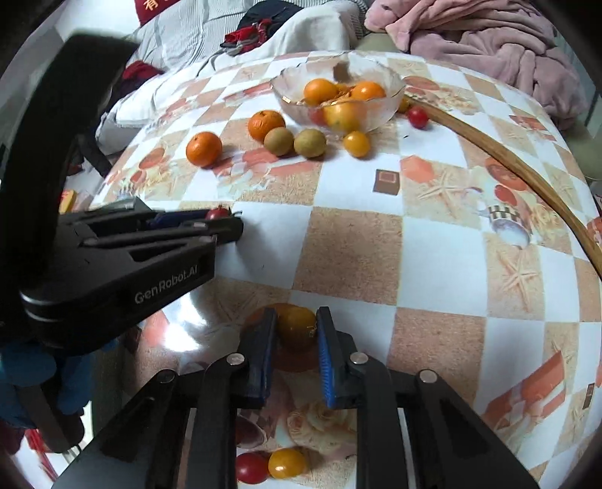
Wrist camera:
The camera depth at point (275,389) is 12.1 centimeters.
Between point (425,151) and point (134,240), the one closer to the camera is point (134,240).
Relative to the camera, point (315,261) sits at a depth of 14.9 centimeters.
The distance separating point (293,418) and point (157,330) is roughly 12.2 centimeters.
As the crow flies, point (315,261) to point (425,151) is 14.2 centimeters.
Comparing how far point (157,330) and point (293,418) are from the camera, the nearer is point (293,418).
The depth of point (263,258) is 15.8 centimeters.
